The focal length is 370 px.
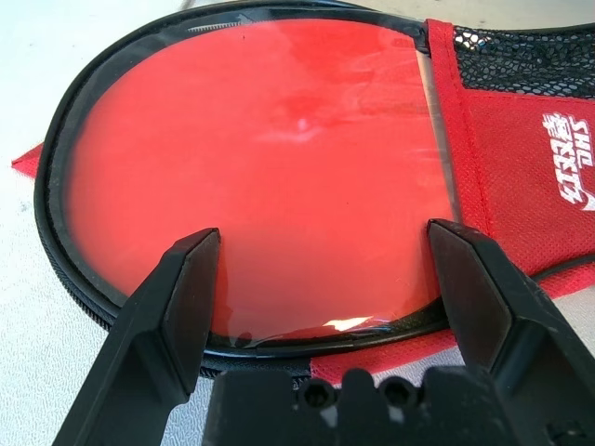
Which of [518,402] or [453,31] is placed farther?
[453,31]

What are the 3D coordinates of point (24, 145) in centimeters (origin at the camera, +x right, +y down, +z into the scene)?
(-12.1, -3.5, 16.3)

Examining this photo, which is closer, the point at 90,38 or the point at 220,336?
the point at 220,336

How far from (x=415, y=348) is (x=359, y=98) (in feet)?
0.34

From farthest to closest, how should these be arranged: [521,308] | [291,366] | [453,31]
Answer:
[453,31]
[291,366]
[521,308]

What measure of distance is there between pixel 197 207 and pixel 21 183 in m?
0.08

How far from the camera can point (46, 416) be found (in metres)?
0.11

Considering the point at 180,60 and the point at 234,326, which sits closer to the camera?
the point at 234,326

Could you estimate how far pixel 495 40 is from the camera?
169 millimetres

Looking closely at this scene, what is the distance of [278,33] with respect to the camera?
0.588 feet

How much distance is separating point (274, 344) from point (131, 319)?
0.151 ft

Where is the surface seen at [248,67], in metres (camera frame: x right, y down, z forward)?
(-0.022, -0.073, 0.171)

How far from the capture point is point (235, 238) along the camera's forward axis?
0.424 ft

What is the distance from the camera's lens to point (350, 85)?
6.38 inches

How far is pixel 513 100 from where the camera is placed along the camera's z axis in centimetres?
15.0

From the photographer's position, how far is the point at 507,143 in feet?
0.46

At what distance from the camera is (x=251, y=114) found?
0.16m

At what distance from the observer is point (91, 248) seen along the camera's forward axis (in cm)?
12.9

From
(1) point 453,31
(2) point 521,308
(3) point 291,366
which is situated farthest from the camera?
(1) point 453,31

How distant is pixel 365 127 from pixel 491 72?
0.210 ft

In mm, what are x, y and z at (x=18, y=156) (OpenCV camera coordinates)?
(-122, -29, 160)

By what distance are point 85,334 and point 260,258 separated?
64 mm

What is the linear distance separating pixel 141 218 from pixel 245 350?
63 mm
